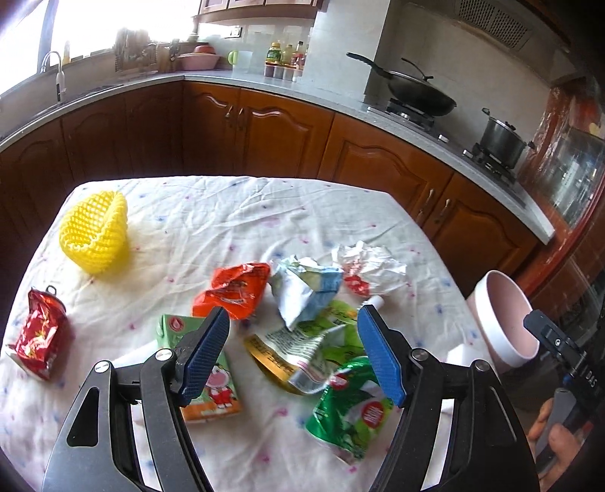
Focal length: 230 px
Q: What depth does the camera see the spot at 162,172 at? I need it in m. Just the number.
A: 1.215
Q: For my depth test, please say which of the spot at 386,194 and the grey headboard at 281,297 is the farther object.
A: Can't see any grey headboard.
Q: please estimate depth for the white spotted tablecloth at 227,212
I need it in m. Just the number.
A: 0.322
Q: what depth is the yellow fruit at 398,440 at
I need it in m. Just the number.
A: Yellow fruit not visible.
Q: The green-yellow pouch at 303,350 is less than 0.1 m from camera, true? Yes or no?
A: No.
Q: From where this photo was taken, how far away is the crumpled white paper at 373,261? I need it in m. Just the number.
A: 0.232
